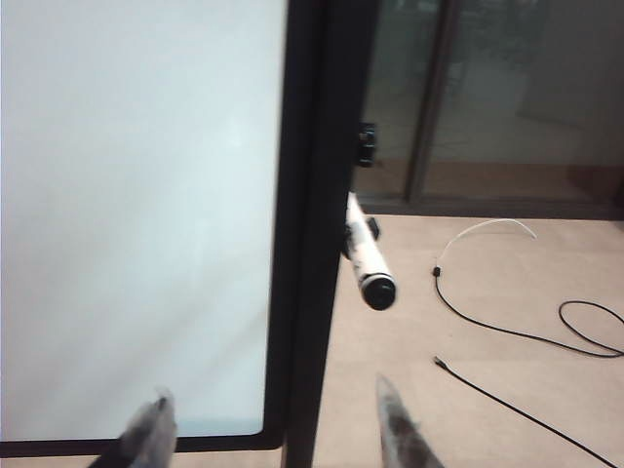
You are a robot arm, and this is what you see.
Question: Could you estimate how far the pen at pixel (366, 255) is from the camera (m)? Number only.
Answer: 0.209

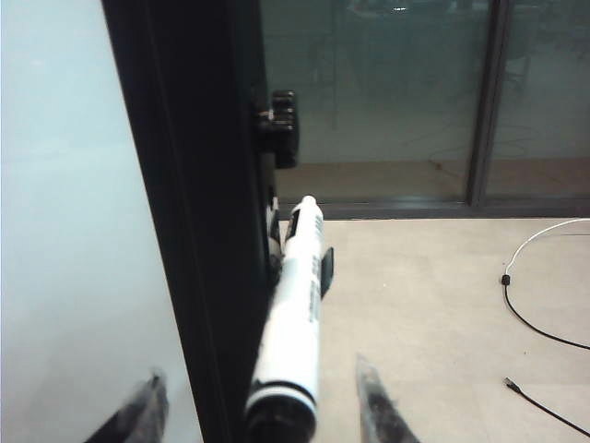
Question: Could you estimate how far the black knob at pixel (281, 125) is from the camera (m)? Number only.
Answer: 0.115

